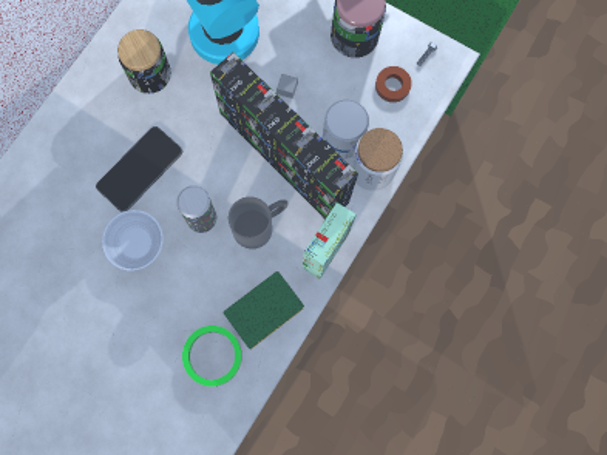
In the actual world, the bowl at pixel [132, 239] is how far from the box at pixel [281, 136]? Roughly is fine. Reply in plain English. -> ~0.4 meters
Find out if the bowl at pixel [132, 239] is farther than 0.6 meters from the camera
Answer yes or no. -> Yes
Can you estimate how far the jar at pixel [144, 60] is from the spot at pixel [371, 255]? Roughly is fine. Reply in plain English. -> 0.9 meters or so.
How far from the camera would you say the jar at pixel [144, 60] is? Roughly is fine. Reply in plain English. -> Roughly 1.3 meters.
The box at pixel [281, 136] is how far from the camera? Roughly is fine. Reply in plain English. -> About 1.2 meters from the camera.
